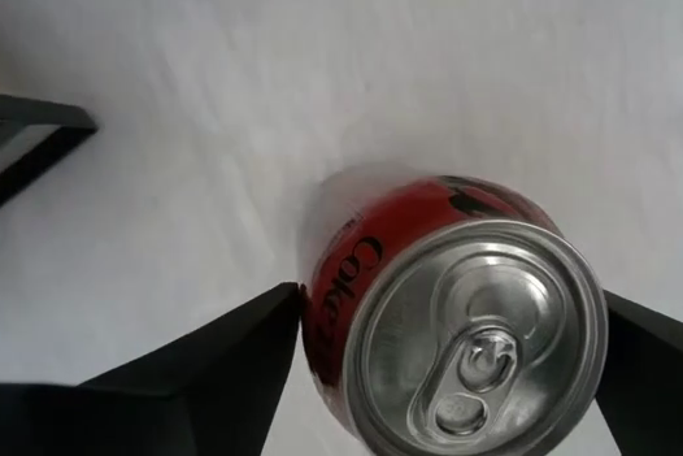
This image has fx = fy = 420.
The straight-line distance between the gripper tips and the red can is 36 millimetres.
